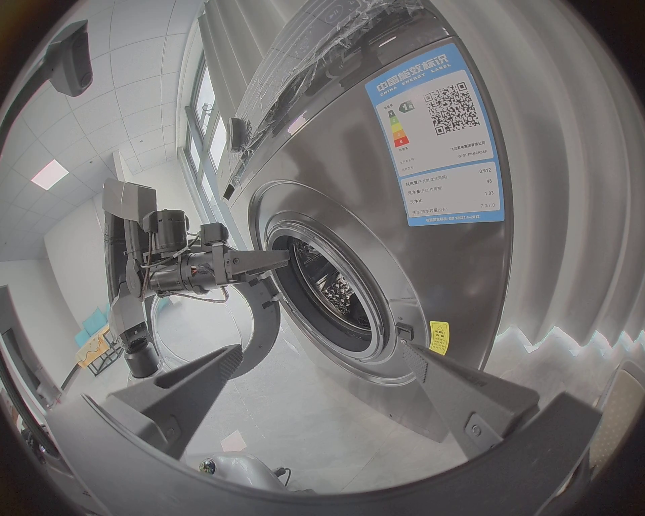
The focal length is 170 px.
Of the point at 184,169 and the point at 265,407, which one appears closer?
the point at 265,407

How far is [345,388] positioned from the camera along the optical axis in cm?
55.4

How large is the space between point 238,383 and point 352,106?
1054 mm

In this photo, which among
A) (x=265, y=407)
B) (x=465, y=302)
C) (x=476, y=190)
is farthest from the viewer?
(x=265, y=407)

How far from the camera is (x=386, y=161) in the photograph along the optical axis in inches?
4.39

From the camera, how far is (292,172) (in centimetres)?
19.2

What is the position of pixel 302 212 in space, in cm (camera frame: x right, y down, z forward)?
(-2.8, -6.1, 23.1)

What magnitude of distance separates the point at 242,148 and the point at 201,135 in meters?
2.887

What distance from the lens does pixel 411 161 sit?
3.90 inches

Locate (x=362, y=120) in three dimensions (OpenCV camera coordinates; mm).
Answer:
(29, -100, 105)

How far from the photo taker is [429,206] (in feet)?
0.345

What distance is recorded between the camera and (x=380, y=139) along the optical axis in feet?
0.344

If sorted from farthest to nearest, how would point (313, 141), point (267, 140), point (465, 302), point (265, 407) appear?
1. point (265, 407)
2. point (267, 140)
3. point (313, 141)
4. point (465, 302)

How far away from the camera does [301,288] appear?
0.494 metres

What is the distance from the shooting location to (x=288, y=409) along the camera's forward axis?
531mm

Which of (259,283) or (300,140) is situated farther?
(259,283)

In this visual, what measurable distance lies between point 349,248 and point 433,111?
153 millimetres

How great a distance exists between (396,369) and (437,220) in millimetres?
261

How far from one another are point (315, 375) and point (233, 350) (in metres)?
0.725

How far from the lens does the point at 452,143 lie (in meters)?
0.075

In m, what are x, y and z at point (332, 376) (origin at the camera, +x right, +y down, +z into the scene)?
(0.036, 0.449, 0.578)

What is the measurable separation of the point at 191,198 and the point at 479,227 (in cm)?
433.2

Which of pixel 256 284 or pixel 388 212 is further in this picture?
pixel 256 284
